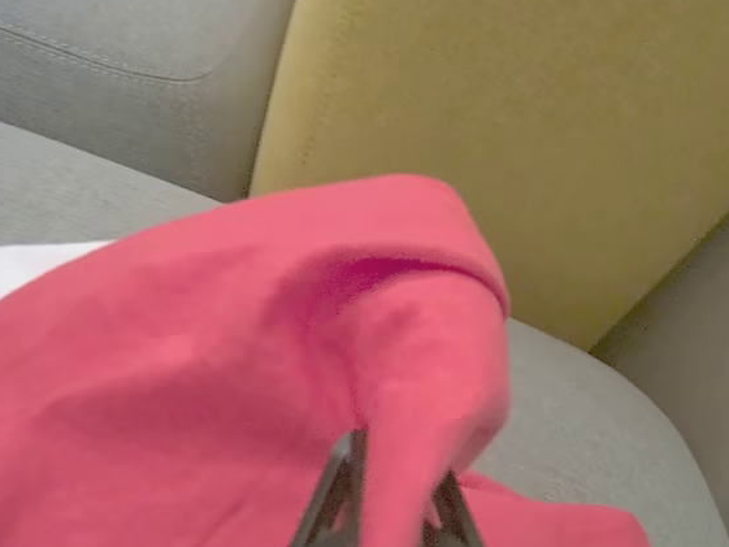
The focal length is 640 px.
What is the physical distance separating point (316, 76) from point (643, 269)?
0.838ft

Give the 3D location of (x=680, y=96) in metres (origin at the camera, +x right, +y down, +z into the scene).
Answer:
(0.175, -0.096, 0.373)

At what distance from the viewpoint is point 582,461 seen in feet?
1.05

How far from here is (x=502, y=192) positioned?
1.374 feet

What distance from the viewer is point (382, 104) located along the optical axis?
400 mm

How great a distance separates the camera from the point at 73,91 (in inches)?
17.94

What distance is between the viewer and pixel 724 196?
1.350 ft

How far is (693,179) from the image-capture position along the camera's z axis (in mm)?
404

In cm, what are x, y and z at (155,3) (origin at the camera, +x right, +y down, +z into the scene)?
(-15.4, -19.6, 51.9)

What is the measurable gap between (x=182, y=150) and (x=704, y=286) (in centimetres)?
38.8

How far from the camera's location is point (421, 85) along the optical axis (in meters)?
0.39

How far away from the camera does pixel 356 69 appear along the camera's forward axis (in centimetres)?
40.1

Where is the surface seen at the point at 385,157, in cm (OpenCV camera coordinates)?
(1.3, -6.9, 41.6)

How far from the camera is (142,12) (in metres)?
0.51

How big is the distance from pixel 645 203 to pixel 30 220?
346 millimetres

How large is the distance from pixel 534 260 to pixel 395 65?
0.520 ft
